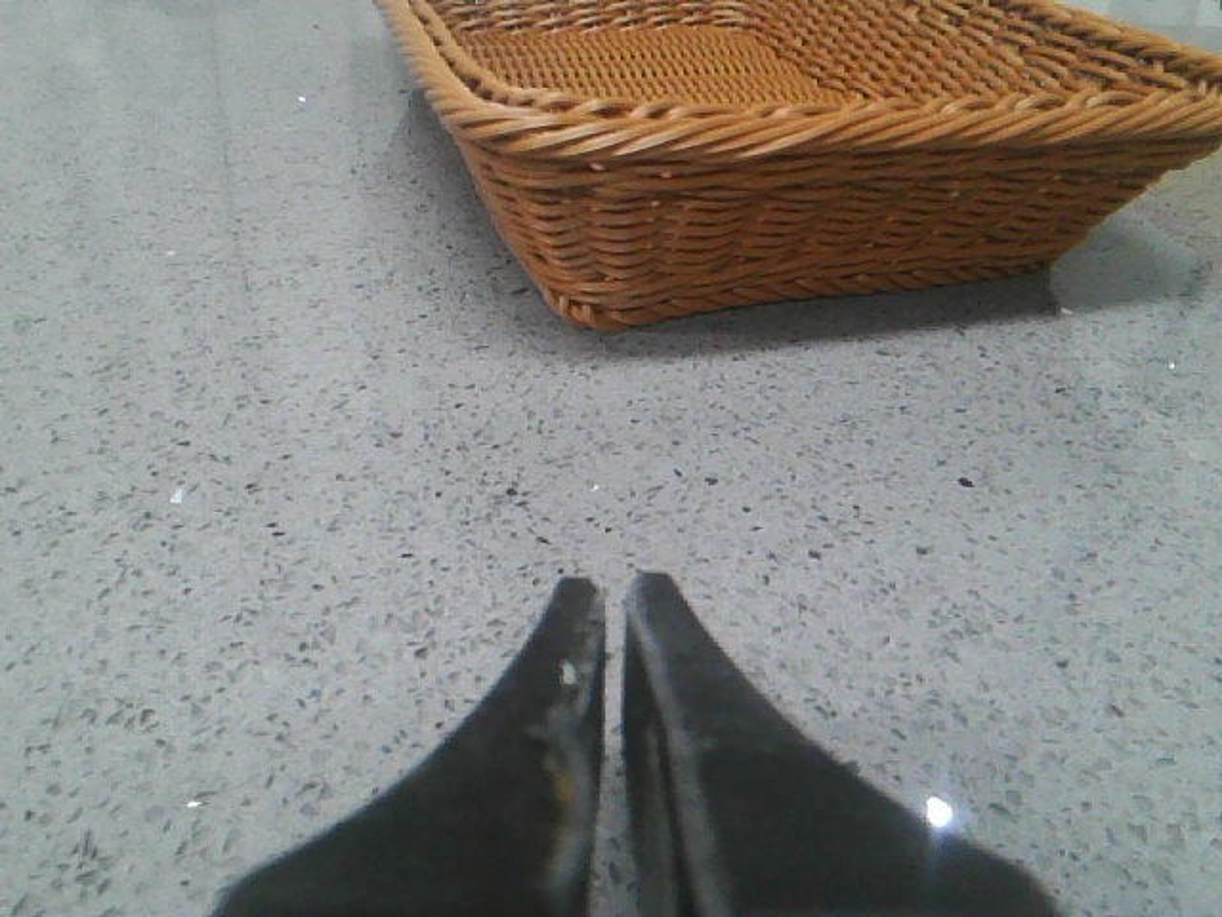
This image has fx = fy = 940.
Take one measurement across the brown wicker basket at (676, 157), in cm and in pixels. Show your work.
True size ~ 19.3 cm
Opposite edges: (468, 165), (1184, 165)
Size in pixels = 1184 - 468 = 716 px
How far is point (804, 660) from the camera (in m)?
0.172
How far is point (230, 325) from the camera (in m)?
0.253
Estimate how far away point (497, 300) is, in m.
0.273
